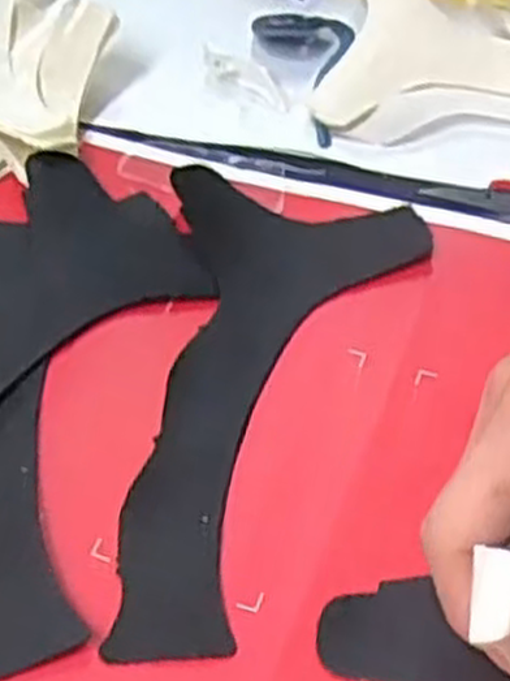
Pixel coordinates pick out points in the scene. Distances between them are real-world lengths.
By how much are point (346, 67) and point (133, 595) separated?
0.24 meters

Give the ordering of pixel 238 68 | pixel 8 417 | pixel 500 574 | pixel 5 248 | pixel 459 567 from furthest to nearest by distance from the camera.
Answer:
pixel 238 68
pixel 5 248
pixel 8 417
pixel 459 567
pixel 500 574

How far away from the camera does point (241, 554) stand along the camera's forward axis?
0.28 meters

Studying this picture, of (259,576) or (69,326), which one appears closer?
(259,576)

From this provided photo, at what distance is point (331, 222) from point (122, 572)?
15.6 cm

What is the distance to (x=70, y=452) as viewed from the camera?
12.01 inches

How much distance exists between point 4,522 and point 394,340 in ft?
0.46

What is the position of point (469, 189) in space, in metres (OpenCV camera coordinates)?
(0.081, -0.056, 0.385)

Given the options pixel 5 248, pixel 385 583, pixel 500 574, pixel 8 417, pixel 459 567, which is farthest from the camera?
pixel 5 248

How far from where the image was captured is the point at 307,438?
31.6cm

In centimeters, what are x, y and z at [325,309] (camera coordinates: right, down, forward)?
(2.5, -1.0, 34.7)

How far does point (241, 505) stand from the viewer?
11.69 inches

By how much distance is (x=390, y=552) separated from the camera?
28.3cm

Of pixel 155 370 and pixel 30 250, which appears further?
pixel 30 250

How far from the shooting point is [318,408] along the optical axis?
1.063 ft

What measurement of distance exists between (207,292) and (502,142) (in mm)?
140

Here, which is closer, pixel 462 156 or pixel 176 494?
pixel 176 494

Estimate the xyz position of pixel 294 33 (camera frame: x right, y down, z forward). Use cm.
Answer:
(1.7, -12.9, 44.4)

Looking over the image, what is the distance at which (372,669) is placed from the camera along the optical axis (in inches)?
10.30

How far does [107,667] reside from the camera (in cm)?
26.3

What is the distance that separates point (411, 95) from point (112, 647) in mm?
252

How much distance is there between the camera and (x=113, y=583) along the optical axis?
28.1 centimetres

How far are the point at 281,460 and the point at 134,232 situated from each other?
0.362 feet
